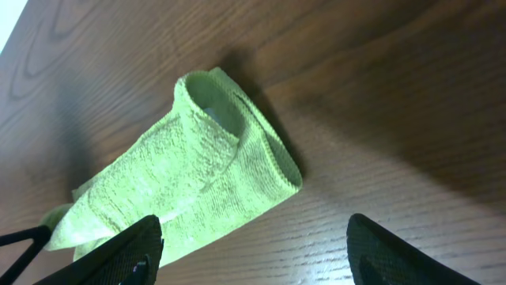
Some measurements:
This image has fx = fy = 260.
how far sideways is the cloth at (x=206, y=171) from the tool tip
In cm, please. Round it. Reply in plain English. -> My estimate is 3 centimetres to the left.
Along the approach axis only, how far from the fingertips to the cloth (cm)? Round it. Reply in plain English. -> 7 centimetres in the pointing direction.
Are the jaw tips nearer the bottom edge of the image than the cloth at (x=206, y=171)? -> Yes.
